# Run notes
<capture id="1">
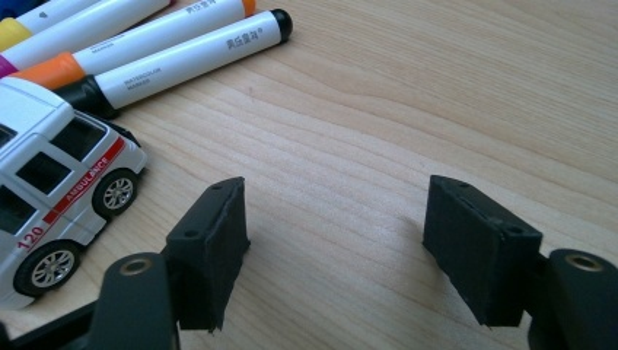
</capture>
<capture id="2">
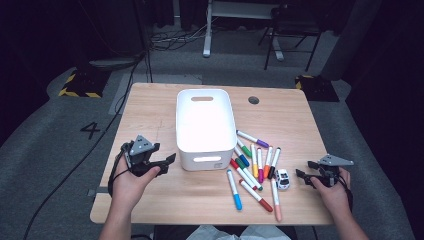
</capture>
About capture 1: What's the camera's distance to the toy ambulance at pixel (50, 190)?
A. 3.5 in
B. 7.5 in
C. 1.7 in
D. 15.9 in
A.
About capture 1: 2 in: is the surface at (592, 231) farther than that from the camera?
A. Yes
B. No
A.
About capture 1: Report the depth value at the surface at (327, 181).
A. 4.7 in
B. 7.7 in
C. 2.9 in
A.
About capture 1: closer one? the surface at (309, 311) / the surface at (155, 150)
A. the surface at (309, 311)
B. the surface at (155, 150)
A.
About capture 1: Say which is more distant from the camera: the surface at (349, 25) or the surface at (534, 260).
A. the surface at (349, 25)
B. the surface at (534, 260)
A.
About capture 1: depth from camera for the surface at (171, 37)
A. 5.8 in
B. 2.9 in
A.
